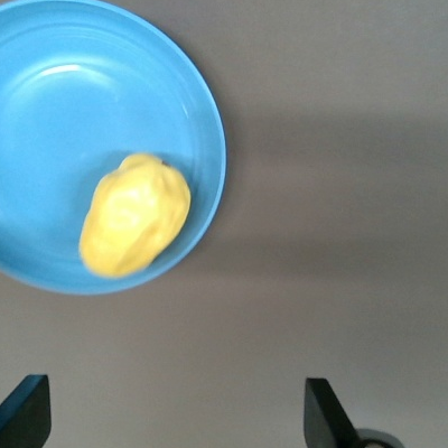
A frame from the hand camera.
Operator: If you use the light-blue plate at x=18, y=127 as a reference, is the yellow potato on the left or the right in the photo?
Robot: Right.
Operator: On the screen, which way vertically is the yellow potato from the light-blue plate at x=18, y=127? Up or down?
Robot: Down.
